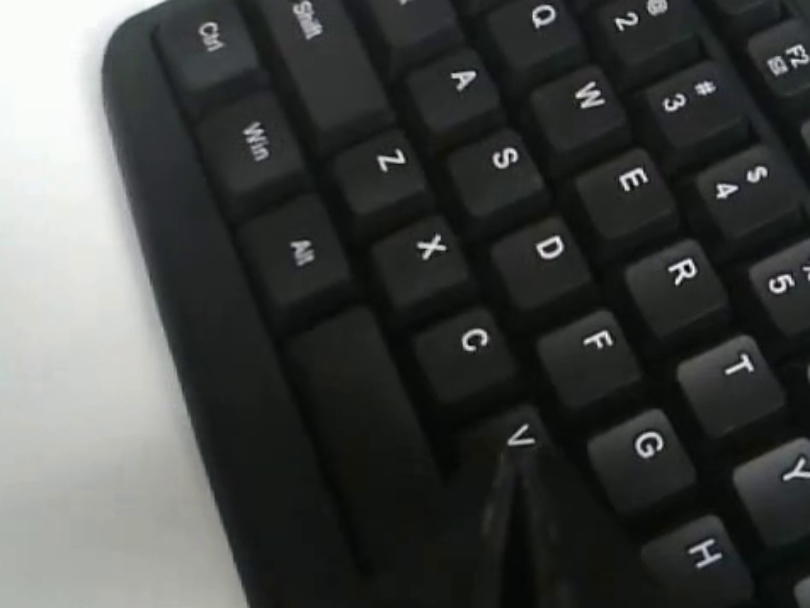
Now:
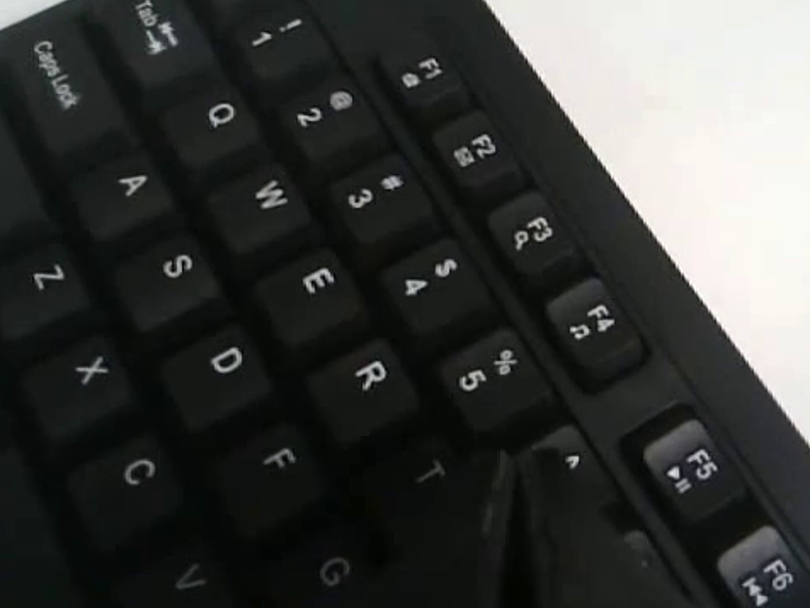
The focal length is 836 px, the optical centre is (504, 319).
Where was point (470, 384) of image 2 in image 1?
[779, 287]
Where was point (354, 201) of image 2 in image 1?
[668, 105]
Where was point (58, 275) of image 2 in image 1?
[400, 159]
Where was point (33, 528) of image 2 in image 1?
[384, 379]
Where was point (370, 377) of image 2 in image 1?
[681, 273]
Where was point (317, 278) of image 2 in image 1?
[632, 177]
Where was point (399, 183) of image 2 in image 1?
[711, 88]
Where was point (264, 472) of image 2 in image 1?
[585, 350]
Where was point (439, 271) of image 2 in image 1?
[750, 177]
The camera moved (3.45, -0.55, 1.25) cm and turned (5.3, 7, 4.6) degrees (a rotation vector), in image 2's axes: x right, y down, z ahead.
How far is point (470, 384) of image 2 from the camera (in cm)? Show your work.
In image 1: (779, 287)
Lens distortion: small
Corrected for the turn = (779, 287) rotated by (-5.3, -7, -4.6) degrees = (669, 347)
Disparity in x = 669 - 470 = 199 px
Pixels from centre = 669 - 504 = 165 px
Depth = (focal length * move right - pixels from centre * move ahead) / disparity = (836 * 3.45 - 165 * 1.25) / 199 = (2884.2 - 206.25) / 199 = 2677.95 / 199 = 13.5 cm
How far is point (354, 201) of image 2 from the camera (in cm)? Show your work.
In image 1: (668, 105)
Lens distortion: small
Corrected for the turn = (668, 105) rotated by (-5.3, -7, -4.6) degrees = (548, 180)
Disparity in x = 548 - 354 = 194 px
Pixels from centre = 548 - 504 = 44 px
Depth = (focal length * move right - pixels from centre * move ahead) / disparity = (836 * 3.45 - 44 * 1.25) / 194 = (2884.2 - 55) / 194 = 2829.2 / 194 = 14.6 cm
